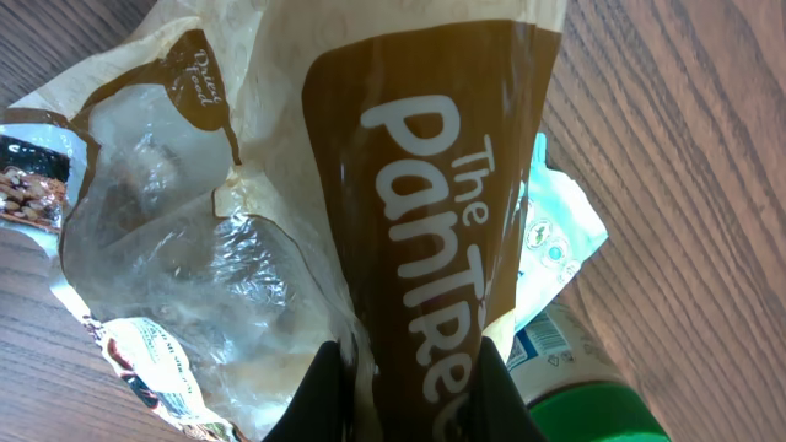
How far does the brown label @ column 421, row 102 lie from the point of view of this shot? Report lengths in inches. Digits only. 2.3
I'm wondering whether the white barcode label @ column 547, row 338 is less wide than 1 in. Yes.
